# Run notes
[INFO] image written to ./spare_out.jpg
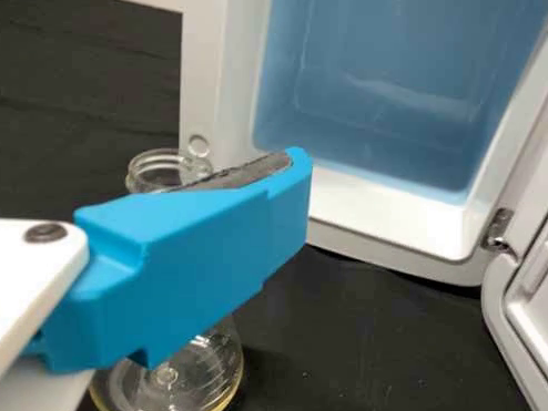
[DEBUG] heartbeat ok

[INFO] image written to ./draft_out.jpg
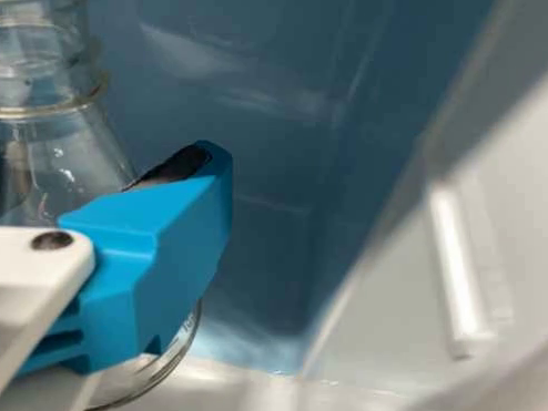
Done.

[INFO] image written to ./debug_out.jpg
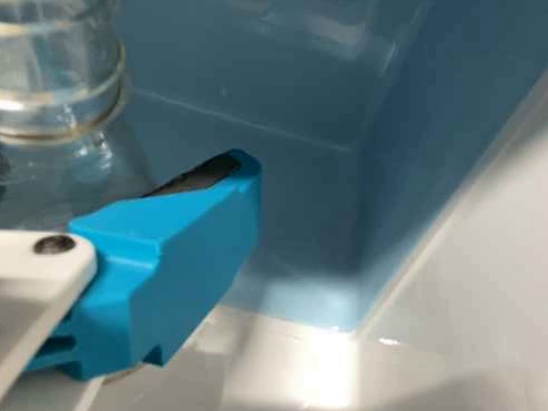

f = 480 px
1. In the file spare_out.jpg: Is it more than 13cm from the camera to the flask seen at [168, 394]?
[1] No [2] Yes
2
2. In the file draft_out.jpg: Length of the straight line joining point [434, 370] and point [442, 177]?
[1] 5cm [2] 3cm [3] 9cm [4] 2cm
1
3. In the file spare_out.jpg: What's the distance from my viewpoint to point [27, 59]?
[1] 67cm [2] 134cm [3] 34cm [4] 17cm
1
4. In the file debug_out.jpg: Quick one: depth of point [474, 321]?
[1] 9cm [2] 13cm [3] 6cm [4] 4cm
2
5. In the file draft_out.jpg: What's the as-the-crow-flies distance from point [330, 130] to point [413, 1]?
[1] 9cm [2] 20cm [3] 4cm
1
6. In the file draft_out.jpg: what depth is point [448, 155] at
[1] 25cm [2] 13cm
2
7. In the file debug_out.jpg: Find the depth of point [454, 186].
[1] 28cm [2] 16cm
2
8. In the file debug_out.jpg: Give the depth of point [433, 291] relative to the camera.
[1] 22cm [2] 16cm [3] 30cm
2
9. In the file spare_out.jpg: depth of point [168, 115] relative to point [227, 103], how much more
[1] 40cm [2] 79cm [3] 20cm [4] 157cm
3
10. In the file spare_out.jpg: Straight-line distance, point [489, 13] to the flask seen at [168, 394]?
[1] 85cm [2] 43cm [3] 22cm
2
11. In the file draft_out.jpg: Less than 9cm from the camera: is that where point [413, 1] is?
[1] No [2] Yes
1
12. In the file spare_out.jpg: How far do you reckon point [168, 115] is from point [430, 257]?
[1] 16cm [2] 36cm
2
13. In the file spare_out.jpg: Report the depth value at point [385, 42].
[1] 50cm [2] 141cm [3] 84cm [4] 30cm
1
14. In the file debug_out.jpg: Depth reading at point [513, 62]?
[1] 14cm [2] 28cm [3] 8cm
1
